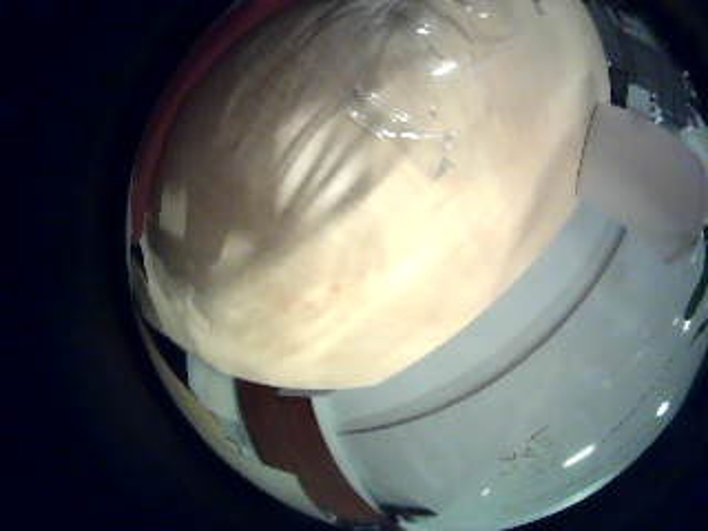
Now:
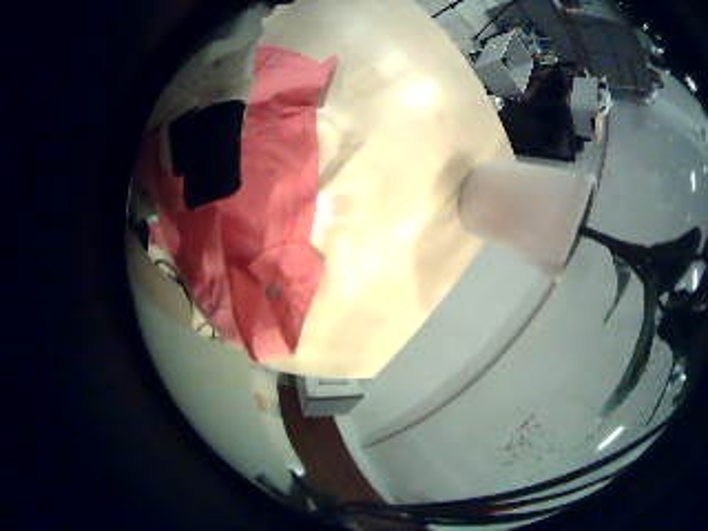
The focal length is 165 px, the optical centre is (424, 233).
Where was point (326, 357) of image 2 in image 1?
[311, 369]
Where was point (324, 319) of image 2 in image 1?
[311, 311]
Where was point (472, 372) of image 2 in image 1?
[485, 374]
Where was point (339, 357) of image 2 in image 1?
[335, 369]
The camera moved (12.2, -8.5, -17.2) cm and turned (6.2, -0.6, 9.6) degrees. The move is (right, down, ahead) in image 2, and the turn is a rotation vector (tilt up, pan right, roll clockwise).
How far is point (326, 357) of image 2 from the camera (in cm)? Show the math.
Match in image 1: (311, 369)
Lens distortion: too large to triangulate
Depth by eye ≈ 29.2 cm
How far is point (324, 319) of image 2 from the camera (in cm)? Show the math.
Match in image 1: (311, 311)
Lens distortion: too large to triangulate
Depth by eye ≈ 25.9 cm
